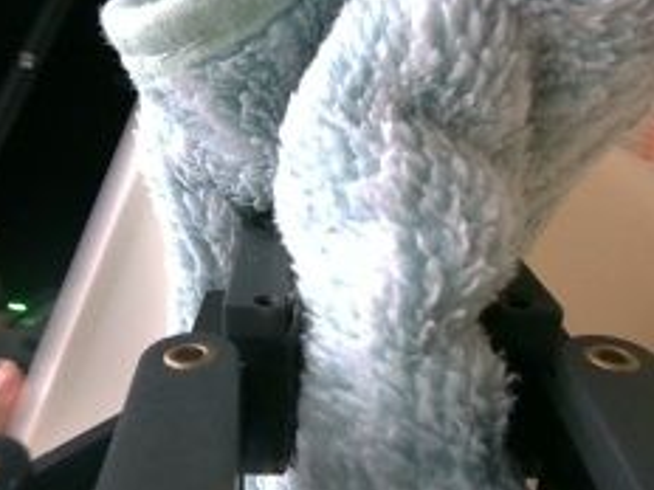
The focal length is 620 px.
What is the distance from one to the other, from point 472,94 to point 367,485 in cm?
4.4

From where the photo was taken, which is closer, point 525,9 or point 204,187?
point 525,9

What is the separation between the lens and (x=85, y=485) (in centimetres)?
6.5

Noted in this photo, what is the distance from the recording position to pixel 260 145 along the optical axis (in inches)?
3.27

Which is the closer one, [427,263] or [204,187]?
[427,263]

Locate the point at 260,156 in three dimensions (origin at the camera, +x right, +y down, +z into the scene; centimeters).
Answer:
(-0.9, -1.2, 8.4)

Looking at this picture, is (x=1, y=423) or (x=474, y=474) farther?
(x=1, y=423)

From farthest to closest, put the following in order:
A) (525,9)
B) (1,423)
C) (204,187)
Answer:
(1,423) > (204,187) > (525,9)

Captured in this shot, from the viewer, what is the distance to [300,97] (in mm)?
71

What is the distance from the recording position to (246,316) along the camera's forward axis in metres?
0.072

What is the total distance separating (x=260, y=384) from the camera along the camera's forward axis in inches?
2.89

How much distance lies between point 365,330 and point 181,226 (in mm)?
37

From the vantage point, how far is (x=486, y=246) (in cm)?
6.6

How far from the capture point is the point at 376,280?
6.7 centimetres

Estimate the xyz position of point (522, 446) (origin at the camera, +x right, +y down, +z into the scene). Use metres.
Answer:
(0.024, 0.025, 0.077)

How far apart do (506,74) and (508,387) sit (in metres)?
0.035

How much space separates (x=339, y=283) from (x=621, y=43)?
1.58 inches

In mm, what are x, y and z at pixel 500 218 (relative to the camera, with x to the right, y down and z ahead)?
(19, -3, 67)

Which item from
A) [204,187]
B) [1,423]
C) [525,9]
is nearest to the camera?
[525,9]

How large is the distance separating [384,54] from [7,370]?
0.292 m

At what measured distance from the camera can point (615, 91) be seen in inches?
2.78

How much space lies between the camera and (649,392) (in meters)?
0.065

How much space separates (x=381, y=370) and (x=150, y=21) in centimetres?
5.1
